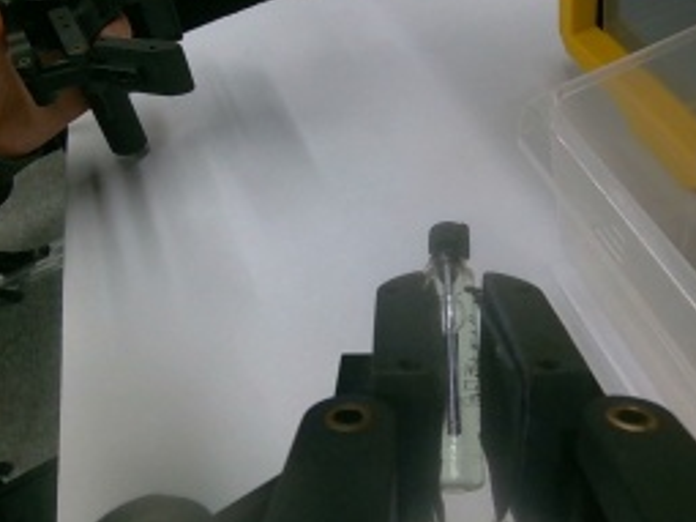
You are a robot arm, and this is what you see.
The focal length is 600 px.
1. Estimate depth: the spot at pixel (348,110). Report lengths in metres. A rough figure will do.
0.38 m
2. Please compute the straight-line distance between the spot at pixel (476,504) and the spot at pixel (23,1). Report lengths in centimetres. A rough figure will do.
31 cm
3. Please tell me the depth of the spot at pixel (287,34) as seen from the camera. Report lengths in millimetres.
451 mm
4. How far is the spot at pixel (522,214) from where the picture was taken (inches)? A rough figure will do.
11 in
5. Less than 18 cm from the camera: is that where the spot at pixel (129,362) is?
No
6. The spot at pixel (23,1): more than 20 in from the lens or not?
No
